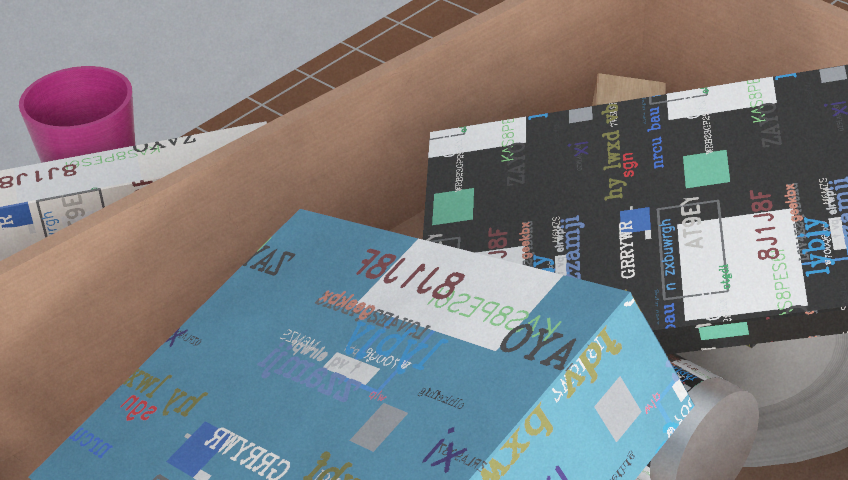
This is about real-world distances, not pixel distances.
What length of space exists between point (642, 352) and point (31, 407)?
0.396 meters

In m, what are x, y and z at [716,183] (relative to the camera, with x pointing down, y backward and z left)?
(-0.029, -0.722, -0.148)

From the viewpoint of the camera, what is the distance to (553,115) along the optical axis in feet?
2.578

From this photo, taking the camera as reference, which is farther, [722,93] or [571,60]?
[571,60]

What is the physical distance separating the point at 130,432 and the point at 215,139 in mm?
307

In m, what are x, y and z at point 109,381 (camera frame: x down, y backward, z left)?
(0.080, -0.801, 0.177)

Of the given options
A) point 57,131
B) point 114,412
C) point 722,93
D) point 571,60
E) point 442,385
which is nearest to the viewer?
point 442,385

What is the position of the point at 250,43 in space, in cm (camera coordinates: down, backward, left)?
(-31.0, -224.6, 27.3)

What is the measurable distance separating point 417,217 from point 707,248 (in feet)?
0.880

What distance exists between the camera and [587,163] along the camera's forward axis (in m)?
0.755

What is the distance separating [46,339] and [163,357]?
0.156m

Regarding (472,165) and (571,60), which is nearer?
(472,165)

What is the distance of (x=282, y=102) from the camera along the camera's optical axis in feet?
3.395

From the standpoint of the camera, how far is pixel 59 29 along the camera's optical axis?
7.537 feet

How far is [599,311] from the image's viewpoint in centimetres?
49.6

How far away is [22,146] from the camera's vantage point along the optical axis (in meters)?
2.051

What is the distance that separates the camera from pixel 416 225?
917 millimetres

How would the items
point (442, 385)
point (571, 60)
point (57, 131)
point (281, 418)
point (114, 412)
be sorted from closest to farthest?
point (442, 385) < point (281, 418) < point (114, 412) < point (57, 131) < point (571, 60)

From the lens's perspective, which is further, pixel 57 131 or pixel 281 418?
pixel 57 131

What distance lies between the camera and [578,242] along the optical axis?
0.722 meters

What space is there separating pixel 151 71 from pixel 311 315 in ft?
5.486

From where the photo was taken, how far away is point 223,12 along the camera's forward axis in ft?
7.616

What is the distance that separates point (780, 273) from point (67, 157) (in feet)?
1.449
